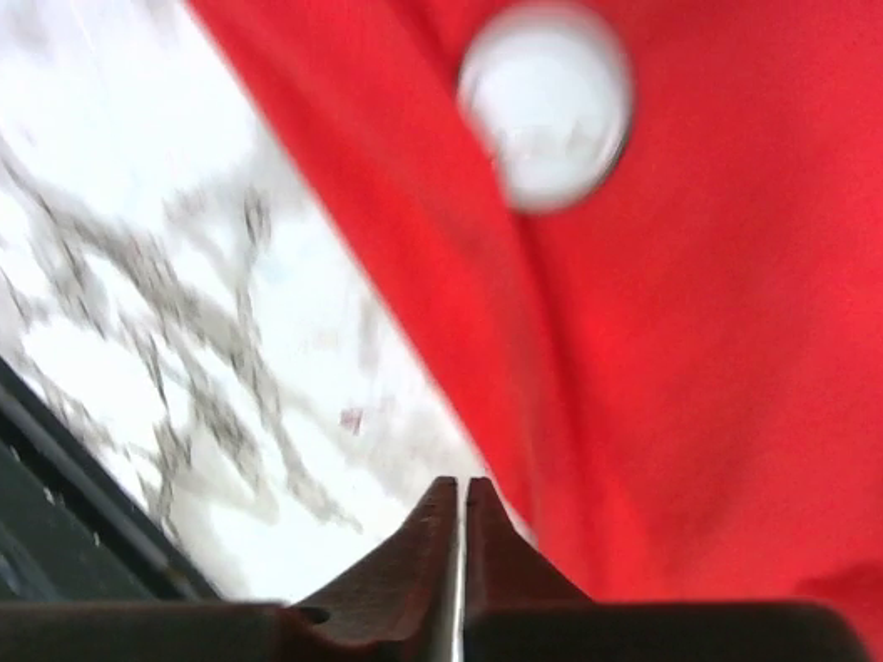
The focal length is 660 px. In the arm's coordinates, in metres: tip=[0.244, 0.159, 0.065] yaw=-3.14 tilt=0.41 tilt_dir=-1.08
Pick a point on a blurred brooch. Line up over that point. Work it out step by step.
Blurred brooch: pixel (546, 104)
Where the gripper would land: (504, 384)
Error right in the image ≈ 0.011 m
Error up in the image ≈ 0.076 m
Image right, in the arm's axes = (cos(yaw), sin(yaw)) = (cos(-3.14), sin(-3.14)) = (-1.000, -0.002)
Image up, in the arm's axes = (-sin(yaw), cos(yaw)) = (0.002, -1.000)
Move = error right * image right + error up * image up = 0.011 * (-1.000, -0.002) + 0.076 * (0.002, -1.000) = (-0.011, -0.076) m
Goal = tip + move = (0.244, 0.159) + (-0.011, -0.076) = (0.233, 0.083) m
Length of the move = sqrt((-0.011)^2 + (-0.076)^2) = 0.077 m
Lined up to begin with (within 0.02 m)? 0.077 >= 0.02, so no
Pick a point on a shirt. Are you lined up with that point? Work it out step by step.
Shirt: pixel (753, 333)
Where the gripper would land: (504, 384)
Error right in the image ≈ 0.067 m
Error up in the image ≈ 0.022 m
Image right, in the arm's axes = (cos(yaw), sin(yaw)) = (cos(-3.14), sin(-3.14)) = (-1.000, -0.002)
Image up, in the arm's axes = (-sin(yaw), cos(yaw)) = (0.002, -1.000)
Move = error right * image right + error up * image up = 0.067 * (-1.000, -0.002) + 0.022 * (0.002, -1.000) = (-0.067, -0.022) m
Goal = tip + move = (0.244, 0.159) + (-0.067, -0.022) = (0.177, 0.137) m
Length of the move = sqrt((-0.067)^2 + (-0.022)^2) = 0.071 m
Lined up (within 0.02 m)? 0.071 >= 0.02, so no
